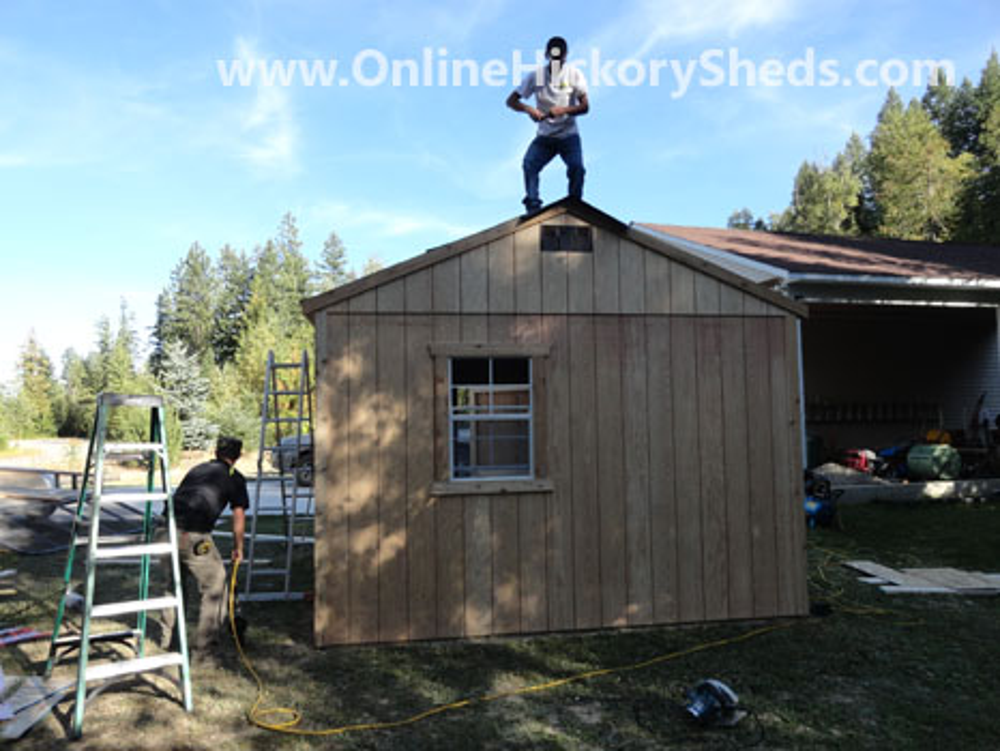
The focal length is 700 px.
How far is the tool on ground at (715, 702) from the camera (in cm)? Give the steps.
Edges: (684, 710), (746, 710)
True size ~ 36.7 cm
Size in pixels = 746 - 684 = 62 px
Depth = focal length * true size / size in pixels = 700 * 36.7 / 62 = 414.4 cm
